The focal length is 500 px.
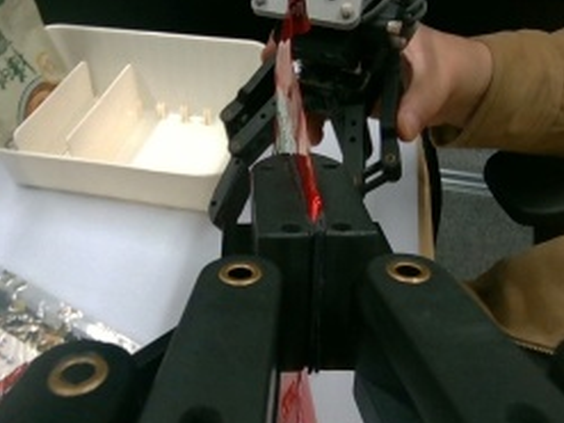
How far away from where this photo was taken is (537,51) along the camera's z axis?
36.6 centimetres

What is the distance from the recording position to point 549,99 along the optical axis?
36.8cm

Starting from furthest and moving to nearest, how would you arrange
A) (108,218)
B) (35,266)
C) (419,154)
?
(419,154)
(108,218)
(35,266)

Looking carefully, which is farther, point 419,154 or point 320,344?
point 419,154

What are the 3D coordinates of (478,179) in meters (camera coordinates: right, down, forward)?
(0.584, -0.095, 1.502)

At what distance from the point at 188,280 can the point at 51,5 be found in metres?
0.594

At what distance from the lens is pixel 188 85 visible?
48.1 cm

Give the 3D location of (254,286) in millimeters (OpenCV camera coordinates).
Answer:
(-4, 11, 74)

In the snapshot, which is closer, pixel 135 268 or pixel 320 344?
pixel 320 344

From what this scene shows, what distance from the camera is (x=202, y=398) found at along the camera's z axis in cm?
5.4

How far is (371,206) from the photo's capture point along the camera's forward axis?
43.5cm

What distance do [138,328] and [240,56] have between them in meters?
0.255

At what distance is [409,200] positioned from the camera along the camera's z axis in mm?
442

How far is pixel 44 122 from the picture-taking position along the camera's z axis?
1.419ft

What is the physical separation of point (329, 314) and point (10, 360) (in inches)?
11.65

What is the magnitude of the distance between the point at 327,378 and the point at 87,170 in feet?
0.814

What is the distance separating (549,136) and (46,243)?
15.97 inches

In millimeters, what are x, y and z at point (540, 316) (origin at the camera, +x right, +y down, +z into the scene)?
(191, 78, 373)

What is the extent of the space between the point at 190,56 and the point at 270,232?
41.1 cm

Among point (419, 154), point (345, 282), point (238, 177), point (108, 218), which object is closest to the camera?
point (345, 282)

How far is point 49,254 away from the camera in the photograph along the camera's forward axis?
388 mm

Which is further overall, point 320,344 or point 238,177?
point 238,177

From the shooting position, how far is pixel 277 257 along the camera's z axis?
0.085 meters
